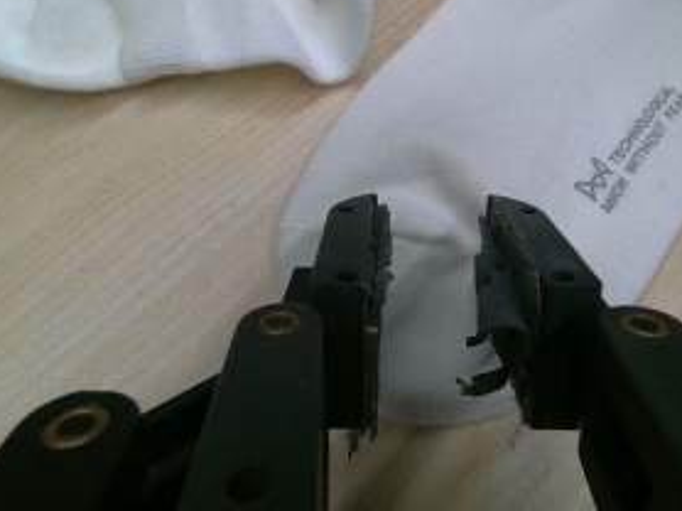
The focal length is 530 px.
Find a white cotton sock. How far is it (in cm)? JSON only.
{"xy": [563, 99], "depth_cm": 13.8}
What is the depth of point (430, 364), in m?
0.10
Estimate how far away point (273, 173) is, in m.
0.12
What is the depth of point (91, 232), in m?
0.12
